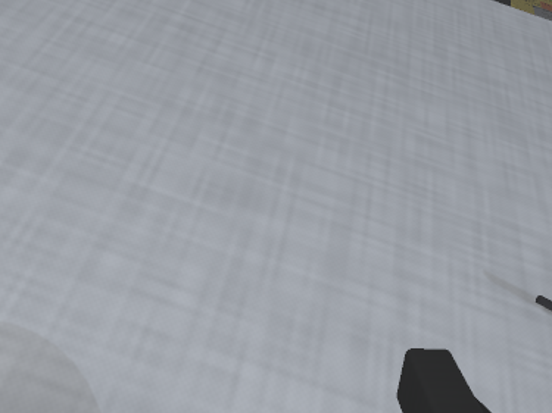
Prompt: Relative to the fingertips, is the spot at pixel x=40, y=140 or the spot at pixel x=261, y=216 nearer?
Response: the spot at pixel x=261, y=216

